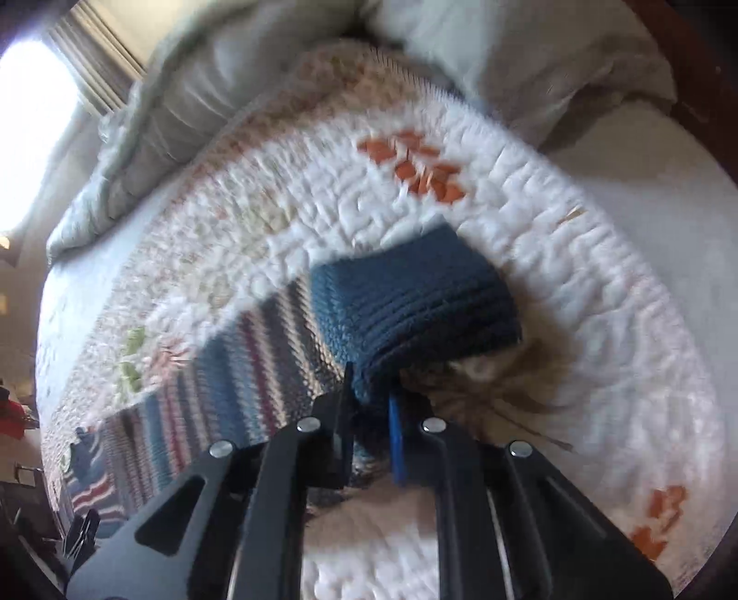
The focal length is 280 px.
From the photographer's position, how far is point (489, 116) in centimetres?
16.8

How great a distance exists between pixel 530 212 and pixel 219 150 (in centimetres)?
33.5

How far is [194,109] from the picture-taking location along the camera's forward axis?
23.9cm

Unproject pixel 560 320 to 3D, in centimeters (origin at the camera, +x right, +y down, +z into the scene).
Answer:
(10.2, 0.9, 12.8)

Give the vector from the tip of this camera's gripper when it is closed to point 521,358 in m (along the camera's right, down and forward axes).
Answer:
(0.076, -0.008, 0.001)

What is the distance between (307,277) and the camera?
0.598 feet

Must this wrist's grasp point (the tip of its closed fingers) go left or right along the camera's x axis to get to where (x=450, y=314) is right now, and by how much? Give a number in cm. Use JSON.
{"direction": "right", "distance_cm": 2.9}

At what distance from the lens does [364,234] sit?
0.180 metres

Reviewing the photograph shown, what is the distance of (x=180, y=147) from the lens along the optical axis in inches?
11.93

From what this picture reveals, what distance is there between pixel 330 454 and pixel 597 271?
166 mm

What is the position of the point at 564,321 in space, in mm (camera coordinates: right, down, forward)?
(105, 9, 128)

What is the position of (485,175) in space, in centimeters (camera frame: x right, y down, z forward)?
(7.5, -8.5, 16.3)

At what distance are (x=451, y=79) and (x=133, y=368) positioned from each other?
43.1 centimetres

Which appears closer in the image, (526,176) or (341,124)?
(526,176)

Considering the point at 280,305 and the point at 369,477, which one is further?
the point at 280,305

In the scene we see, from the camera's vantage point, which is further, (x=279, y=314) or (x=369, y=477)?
(x=279, y=314)

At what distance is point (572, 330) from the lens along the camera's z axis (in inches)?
4.91

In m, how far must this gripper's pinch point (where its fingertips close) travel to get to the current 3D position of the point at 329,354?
0.037

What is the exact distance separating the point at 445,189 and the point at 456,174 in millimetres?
15

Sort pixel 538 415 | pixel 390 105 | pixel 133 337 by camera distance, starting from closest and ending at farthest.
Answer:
1. pixel 538 415
2. pixel 390 105
3. pixel 133 337

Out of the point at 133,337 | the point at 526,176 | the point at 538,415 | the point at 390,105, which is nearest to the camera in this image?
the point at 538,415

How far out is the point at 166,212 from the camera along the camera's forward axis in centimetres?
29.3

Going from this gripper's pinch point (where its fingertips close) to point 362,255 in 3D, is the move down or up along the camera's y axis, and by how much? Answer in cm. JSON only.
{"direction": "up", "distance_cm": 6.7}

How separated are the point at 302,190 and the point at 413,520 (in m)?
0.240

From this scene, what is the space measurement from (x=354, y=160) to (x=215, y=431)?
22.6 cm

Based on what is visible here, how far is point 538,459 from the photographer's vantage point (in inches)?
2.26

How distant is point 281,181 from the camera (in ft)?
0.736
